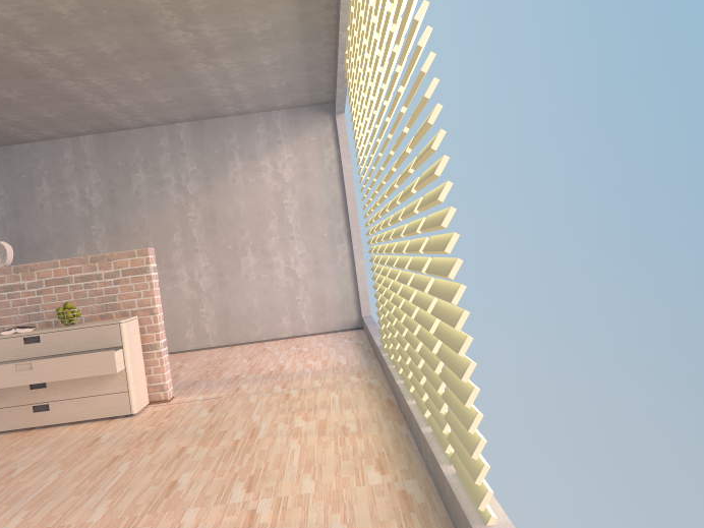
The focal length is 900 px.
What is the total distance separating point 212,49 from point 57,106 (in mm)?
2055

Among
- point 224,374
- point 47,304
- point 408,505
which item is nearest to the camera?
point 408,505

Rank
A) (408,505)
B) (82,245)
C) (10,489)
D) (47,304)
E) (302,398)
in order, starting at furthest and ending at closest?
(82,245) > (47,304) > (302,398) > (10,489) > (408,505)

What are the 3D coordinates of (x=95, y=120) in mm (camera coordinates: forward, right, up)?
(8877, -2548, 1423)

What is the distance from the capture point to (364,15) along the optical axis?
3.89 m

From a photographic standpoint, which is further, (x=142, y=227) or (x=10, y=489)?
(x=142, y=227)

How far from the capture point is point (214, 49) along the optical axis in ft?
21.8

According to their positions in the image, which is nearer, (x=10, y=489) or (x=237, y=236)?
(x=10, y=489)

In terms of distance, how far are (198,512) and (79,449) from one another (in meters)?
1.79

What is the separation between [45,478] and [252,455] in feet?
3.20

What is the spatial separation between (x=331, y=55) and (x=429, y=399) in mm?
4621

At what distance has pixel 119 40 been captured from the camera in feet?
19.8

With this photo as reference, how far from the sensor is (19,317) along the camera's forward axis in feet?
19.9

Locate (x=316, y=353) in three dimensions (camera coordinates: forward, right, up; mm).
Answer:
(7939, -310, -788)

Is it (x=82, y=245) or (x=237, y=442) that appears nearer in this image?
(x=237, y=442)

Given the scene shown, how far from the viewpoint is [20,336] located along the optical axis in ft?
18.5

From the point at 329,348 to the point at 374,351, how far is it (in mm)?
1020

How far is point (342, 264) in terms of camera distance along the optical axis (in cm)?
977

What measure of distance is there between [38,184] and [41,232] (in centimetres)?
52

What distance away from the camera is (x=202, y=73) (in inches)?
292

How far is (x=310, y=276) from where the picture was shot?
9770 millimetres

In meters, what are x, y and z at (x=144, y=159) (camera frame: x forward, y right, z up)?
(9.71, -2.24, 1.14)

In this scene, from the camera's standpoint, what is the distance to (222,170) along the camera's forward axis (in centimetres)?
973
